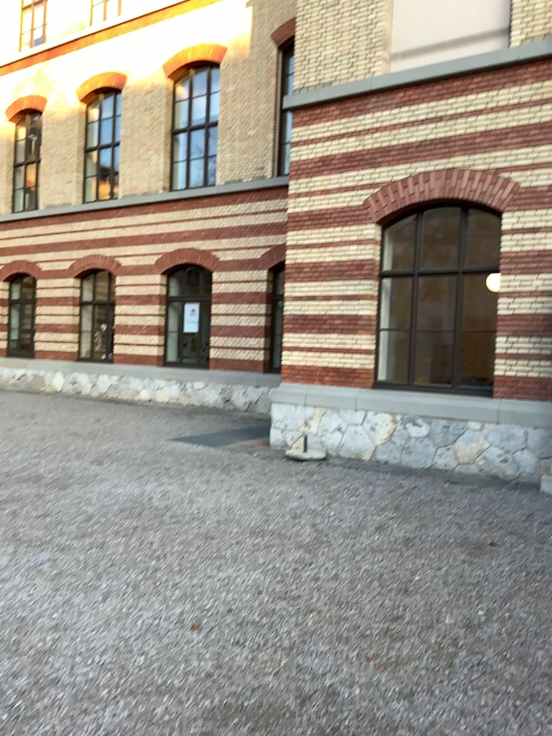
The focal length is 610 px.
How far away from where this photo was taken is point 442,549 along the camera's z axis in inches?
178

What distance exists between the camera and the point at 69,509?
4.89 meters

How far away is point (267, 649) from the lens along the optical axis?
10.4 feet

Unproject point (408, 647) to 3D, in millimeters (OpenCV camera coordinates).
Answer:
(707, 1521, 3236)

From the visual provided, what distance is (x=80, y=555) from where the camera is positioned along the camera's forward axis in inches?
166

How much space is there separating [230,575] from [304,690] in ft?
4.27

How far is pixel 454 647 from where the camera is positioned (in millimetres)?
3244

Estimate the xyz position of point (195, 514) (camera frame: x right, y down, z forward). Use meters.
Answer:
(-0.65, 1.26, 4.97)

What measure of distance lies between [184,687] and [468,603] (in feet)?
6.11

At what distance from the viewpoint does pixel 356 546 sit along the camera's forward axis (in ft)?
15.0

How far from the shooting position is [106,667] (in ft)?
9.78

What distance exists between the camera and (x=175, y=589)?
383 centimetres

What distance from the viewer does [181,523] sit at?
4.81 meters

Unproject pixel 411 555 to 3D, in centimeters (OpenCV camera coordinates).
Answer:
(99, 142, 443)
